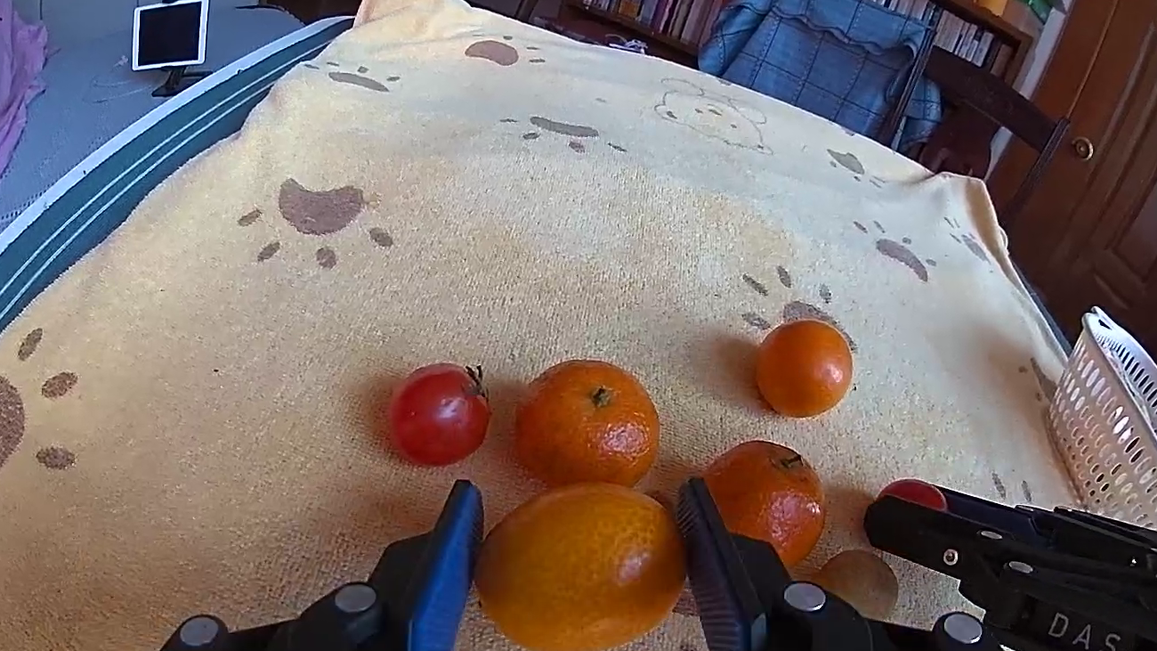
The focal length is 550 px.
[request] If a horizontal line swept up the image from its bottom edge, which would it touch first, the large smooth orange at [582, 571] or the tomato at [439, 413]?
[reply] The large smooth orange
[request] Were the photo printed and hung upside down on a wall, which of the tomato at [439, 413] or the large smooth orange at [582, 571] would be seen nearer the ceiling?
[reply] The large smooth orange
